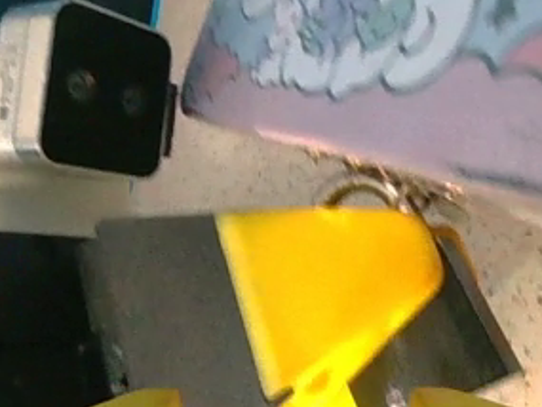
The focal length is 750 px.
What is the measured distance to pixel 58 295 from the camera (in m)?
0.16

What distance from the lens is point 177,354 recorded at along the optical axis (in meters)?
0.14

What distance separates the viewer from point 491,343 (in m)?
0.13

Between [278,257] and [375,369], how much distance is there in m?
0.03

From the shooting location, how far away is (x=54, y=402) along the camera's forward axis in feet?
0.52

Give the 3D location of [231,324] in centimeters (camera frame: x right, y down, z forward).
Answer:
(-0.7, 2.1, 13.3)

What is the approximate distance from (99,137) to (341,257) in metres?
0.08

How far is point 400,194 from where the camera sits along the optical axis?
0.478 feet

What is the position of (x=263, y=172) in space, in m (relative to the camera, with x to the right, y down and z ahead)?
(-0.004, -0.017, 0.400)

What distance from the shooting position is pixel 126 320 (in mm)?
149

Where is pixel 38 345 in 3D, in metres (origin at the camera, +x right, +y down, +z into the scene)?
(-0.049, 0.030, 0.159)

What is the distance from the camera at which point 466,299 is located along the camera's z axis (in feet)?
0.45

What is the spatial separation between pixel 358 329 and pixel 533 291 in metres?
0.09

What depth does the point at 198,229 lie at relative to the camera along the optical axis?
140mm

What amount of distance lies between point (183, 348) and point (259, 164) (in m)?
0.27

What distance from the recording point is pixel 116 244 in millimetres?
152
